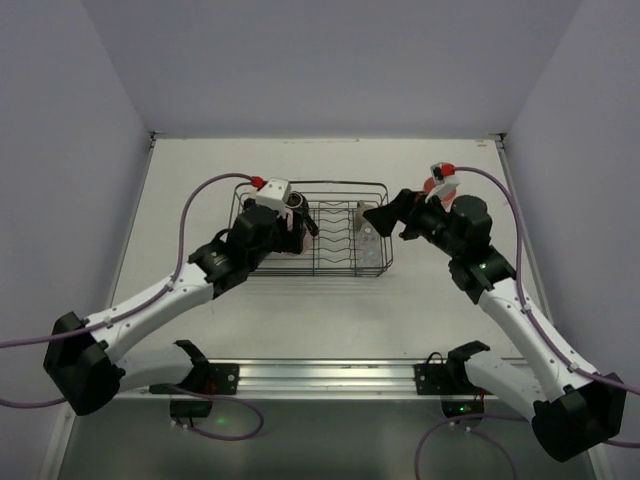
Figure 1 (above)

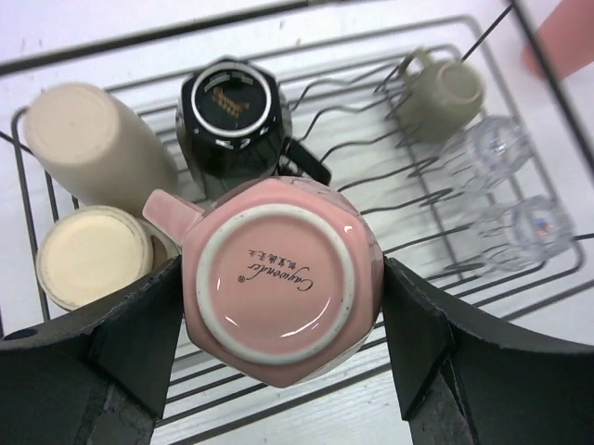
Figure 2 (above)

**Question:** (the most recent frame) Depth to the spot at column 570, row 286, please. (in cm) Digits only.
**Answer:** 36.1

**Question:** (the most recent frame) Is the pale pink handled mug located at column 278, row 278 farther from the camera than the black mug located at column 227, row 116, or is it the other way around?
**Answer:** black mug

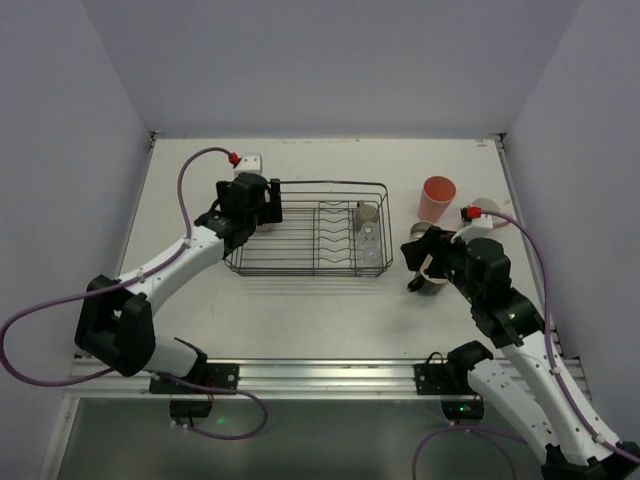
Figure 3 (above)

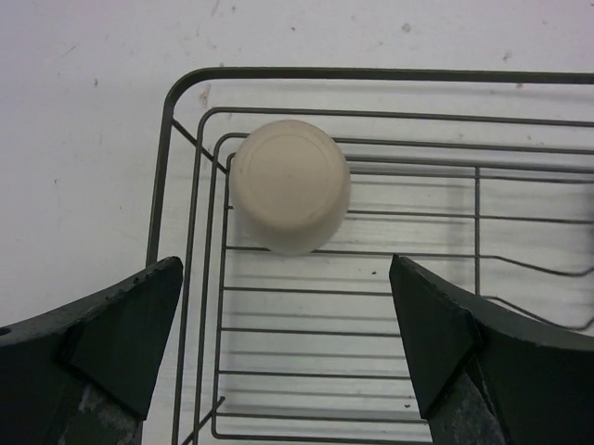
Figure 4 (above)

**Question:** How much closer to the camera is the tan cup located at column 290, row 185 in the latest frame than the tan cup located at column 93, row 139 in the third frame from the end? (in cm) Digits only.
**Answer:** 4.0

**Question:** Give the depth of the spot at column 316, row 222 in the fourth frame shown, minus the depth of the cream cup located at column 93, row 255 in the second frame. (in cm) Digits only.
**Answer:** -4.1

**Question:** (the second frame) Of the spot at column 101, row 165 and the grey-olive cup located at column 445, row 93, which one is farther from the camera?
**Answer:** grey-olive cup located at column 445, row 93

